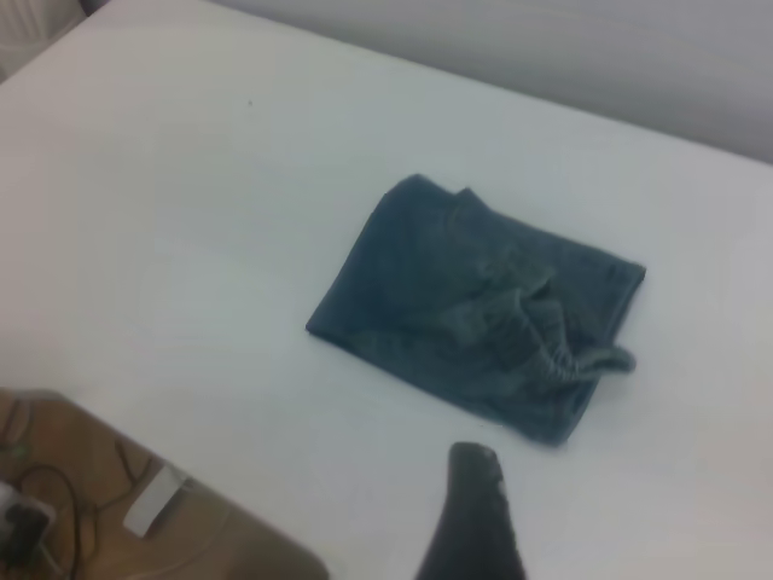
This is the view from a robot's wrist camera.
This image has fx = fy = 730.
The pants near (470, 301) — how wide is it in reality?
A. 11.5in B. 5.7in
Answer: A
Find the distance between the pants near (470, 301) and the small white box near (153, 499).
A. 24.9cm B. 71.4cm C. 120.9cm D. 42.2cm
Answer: C
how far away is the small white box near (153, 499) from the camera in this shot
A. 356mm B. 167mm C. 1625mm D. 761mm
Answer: C
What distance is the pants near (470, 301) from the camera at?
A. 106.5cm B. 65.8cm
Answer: B
